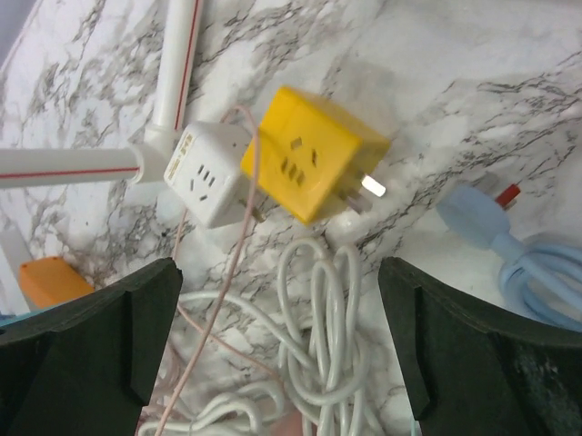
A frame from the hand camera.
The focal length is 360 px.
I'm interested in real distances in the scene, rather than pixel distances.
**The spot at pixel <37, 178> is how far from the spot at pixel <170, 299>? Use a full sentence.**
The distance separating the spot at pixel <170, 299> and the spot at pixel <37, 178> is roughly 6 inches.

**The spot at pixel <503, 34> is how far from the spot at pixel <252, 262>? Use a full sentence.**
The distance separating the spot at pixel <252, 262> and the spot at pixel <503, 34> is roughly 9 inches.

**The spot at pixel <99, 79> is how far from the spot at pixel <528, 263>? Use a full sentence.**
The distance separating the spot at pixel <528, 263> and the spot at pixel <99, 79> is roughly 17 inches.

